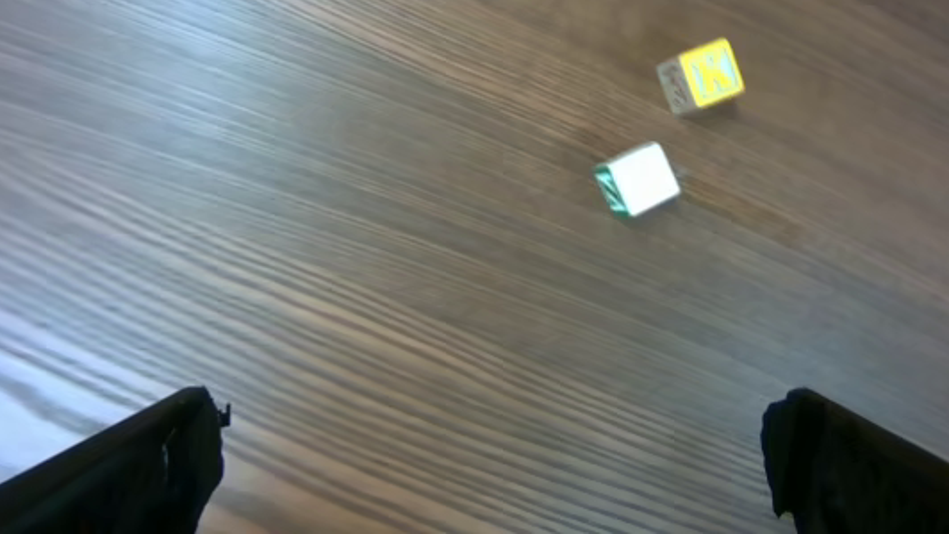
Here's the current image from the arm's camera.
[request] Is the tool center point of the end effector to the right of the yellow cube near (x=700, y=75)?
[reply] no
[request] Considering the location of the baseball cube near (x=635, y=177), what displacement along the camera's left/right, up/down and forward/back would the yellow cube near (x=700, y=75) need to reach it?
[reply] 1.4 inches left, 2.1 inches down, 0.2 inches back
